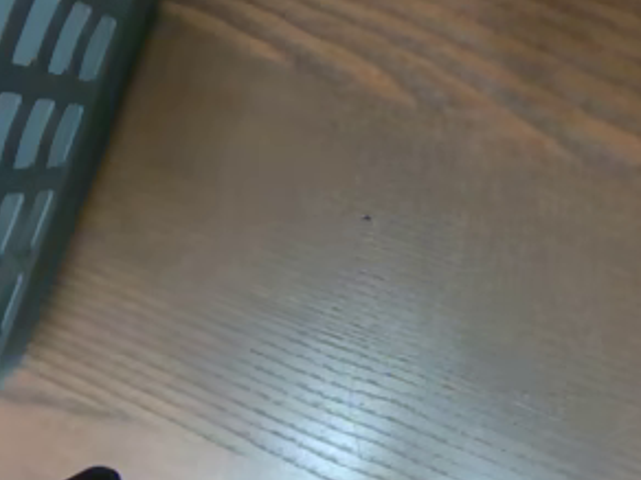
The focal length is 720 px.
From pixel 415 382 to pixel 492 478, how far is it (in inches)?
2.30

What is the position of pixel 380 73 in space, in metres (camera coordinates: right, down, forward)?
(0.028, -0.075, 0.323)

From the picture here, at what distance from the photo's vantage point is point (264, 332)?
34.4 cm

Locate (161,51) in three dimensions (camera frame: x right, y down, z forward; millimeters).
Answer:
(-70, -85, 346)

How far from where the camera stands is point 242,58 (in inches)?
13.30

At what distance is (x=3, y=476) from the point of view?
38.0 centimetres

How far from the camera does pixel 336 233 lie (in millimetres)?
332

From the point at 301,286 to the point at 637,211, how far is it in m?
0.157

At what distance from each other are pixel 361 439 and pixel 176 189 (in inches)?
5.68

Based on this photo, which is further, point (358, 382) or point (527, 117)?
point (358, 382)

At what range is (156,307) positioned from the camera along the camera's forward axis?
1.165 ft

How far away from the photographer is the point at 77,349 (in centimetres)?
36.6

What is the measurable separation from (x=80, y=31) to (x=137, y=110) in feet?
0.243

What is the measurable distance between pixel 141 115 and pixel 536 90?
18.1cm

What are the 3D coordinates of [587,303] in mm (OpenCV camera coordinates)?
(120, 29, 307)

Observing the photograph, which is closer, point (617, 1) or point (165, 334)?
point (617, 1)

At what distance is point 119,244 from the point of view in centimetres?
35.7

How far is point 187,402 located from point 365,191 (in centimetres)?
13.1

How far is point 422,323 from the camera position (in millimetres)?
325

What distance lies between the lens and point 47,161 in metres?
0.297

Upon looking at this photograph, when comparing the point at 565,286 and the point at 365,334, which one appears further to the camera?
the point at 365,334
